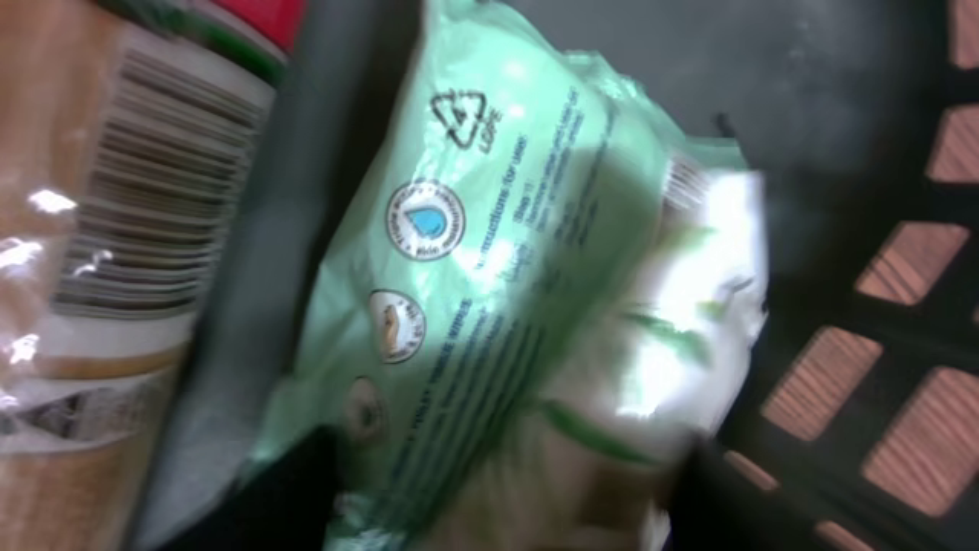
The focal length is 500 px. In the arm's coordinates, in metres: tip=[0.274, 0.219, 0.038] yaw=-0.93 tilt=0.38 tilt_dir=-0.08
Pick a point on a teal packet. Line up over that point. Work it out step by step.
Teal packet: pixel (497, 230)
Where the gripper would land: (486, 453)
Offset right in the image ~ -0.001 m
Offset up in the image ~ 0.043 m
Image right, in the arm's axes = (cos(yaw), sin(yaw)) = (cos(-0.93), sin(-0.93)) = (0.598, -0.802)
Image up, in the arm's axes = (-sin(yaw), cos(yaw)) = (0.802, 0.598)
Move = offset right * image right + offset up * image up = -0.001 * (0.598, -0.802) + 0.043 * (0.802, 0.598) = (0.034, 0.027) m
Goal = tip + move = (0.274, 0.219) + (0.034, 0.027) = (0.308, 0.246) m
Length of the move = sqrt(0.034**2 + 0.027**2) = 0.043 m
Already lined up (within 0.02 m)? 0.043 >= 0.02, so no
